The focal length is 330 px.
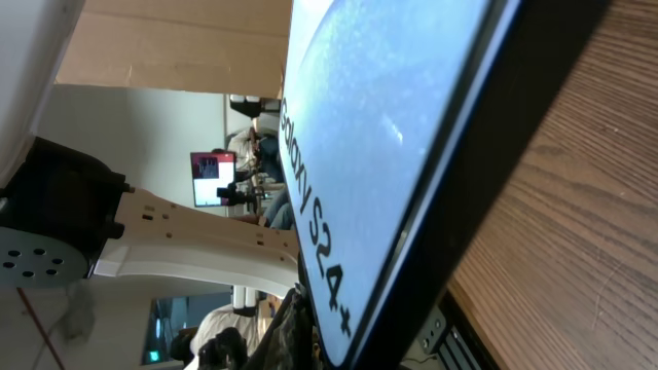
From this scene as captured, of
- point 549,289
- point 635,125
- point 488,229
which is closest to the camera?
point 635,125

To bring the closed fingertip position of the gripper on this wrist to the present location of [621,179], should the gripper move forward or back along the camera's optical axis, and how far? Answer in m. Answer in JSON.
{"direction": "forward", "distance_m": 0.121}

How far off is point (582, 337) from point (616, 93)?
0.571ft

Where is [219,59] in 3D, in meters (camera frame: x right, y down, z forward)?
(-0.240, -0.280, 0.747)

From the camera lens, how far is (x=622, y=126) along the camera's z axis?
0.703ft

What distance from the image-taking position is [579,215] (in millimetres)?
242

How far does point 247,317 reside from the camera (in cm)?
180.1

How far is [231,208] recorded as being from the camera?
259.9 centimetres

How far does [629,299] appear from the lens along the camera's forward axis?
0.212 metres

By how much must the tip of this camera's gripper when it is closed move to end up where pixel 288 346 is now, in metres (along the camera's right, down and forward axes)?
(-0.007, -0.005, -0.033)

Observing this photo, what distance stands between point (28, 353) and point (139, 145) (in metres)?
2.384

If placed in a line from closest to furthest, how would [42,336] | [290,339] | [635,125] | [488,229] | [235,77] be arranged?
1. [290,339]
2. [635,125]
3. [488,229]
4. [235,77]
5. [42,336]

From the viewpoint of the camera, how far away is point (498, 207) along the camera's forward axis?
0.315 meters

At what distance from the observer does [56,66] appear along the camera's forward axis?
7.33 inches

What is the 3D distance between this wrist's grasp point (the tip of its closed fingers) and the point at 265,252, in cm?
24.6

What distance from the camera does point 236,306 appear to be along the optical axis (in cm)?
167.8

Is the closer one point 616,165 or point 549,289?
point 616,165

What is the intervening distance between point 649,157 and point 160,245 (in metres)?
0.351

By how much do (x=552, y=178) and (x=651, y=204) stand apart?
6.6 cm

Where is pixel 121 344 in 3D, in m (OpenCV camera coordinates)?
(-2.345, 1.854, 3.786)

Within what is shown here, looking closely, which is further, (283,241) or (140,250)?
(283,241)

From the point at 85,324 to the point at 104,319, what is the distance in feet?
0.606

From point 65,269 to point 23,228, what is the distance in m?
0.040

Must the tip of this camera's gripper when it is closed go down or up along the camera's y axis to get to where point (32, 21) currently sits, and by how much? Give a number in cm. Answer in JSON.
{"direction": "up", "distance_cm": 11.2}

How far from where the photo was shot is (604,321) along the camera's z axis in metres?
0.227

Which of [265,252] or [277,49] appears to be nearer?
[265,252]

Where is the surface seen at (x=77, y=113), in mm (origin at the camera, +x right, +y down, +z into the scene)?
(-2523, -711, 3349)
